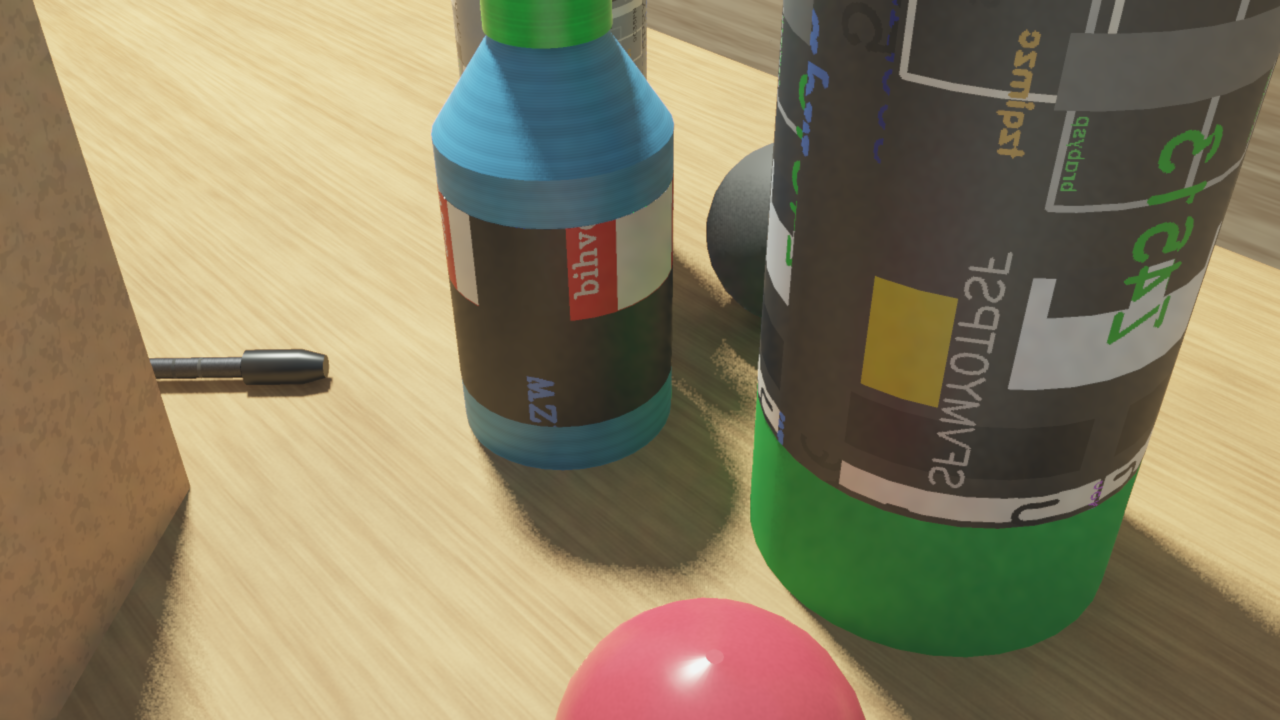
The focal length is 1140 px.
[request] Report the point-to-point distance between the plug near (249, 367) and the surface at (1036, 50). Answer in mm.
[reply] 239 millimetres
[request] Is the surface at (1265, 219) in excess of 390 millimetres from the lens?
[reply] yes
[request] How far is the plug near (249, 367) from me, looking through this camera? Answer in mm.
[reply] 331 millimetres
